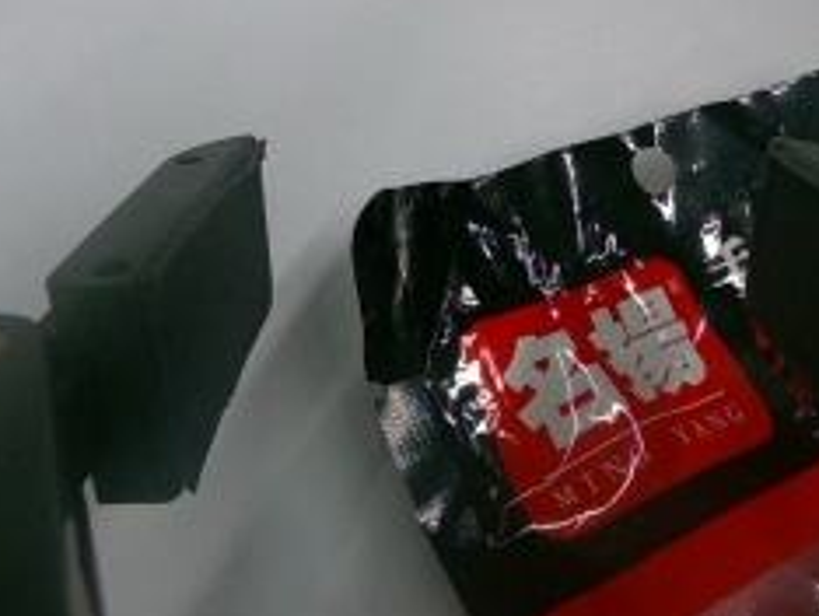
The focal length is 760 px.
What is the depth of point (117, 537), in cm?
9.8
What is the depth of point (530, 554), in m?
0.097
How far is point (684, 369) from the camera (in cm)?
11.5
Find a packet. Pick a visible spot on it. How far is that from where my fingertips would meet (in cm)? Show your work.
Where the fingertips would meet: pixel (494, 188), depth ≈ 10.8 cm
Packet: pixel (624, 460), depth ≈ 10.5 cm
Forward = object depth - fingertip depth = 10.5 - 10.8 = -0.3 cm
Right of the fingertips ≈ 1.8 cm
Down from the fingertips ≈ 3.8 cm
Distance = sqrt(forward^2 + right^2 + down^2) = sqrt((-0.3)^2 + 1.8^2 + 3.8^2) = 4.2 cm
